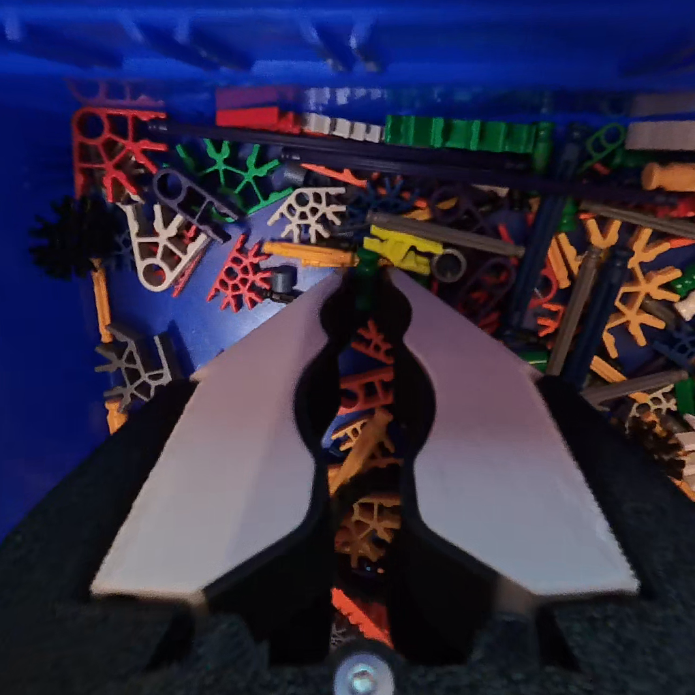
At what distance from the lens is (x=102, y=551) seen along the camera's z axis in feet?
0.23

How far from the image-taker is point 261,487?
0.08 m

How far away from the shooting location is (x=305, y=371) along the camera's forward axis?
0.10 m

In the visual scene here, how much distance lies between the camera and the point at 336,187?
13.8 cm

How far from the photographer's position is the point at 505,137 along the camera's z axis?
0.12 metres

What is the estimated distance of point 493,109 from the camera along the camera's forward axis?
11.0cm

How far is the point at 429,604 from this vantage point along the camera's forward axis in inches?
2.96

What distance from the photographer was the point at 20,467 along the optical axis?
0.477ft
